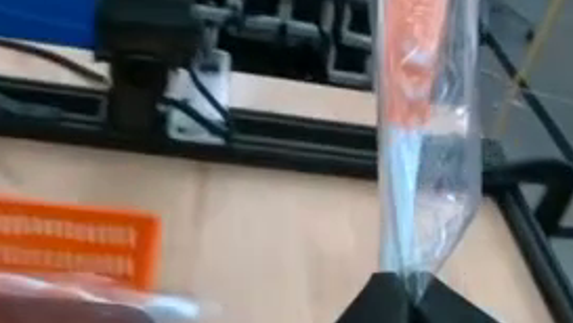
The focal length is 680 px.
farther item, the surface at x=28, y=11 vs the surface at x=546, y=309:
the surface at x=28, y=11
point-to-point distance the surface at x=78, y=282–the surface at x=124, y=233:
90 mm
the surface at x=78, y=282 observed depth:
393 mm
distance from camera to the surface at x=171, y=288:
501 mm
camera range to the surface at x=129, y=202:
575 mm
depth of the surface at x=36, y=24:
2151 mm
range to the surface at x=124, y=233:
481 mm
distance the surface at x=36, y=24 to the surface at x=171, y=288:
1857 mm
